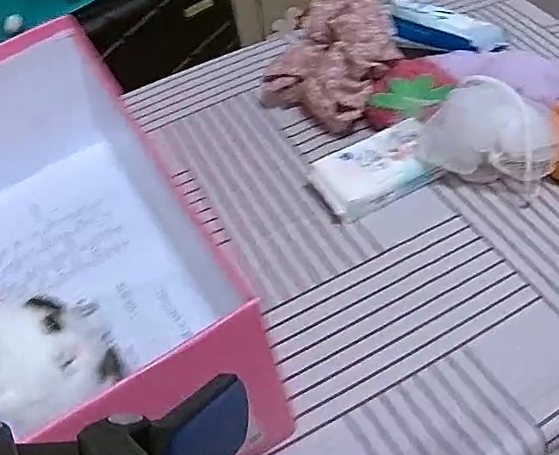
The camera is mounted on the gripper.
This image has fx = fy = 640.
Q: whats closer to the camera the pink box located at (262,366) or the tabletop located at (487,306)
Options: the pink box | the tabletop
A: the pink box
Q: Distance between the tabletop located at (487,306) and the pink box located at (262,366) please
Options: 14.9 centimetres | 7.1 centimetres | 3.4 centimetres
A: 14.9 centimetres
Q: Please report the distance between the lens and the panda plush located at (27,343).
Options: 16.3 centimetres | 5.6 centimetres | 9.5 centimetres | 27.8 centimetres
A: 27.8 centimetres
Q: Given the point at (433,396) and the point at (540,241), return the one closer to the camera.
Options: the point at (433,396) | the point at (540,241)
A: the point at (433,396)
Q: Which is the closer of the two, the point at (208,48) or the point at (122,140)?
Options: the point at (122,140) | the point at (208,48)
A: the point at (122,140)
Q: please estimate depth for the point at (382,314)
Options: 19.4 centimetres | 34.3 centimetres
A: 34.3 centimetres
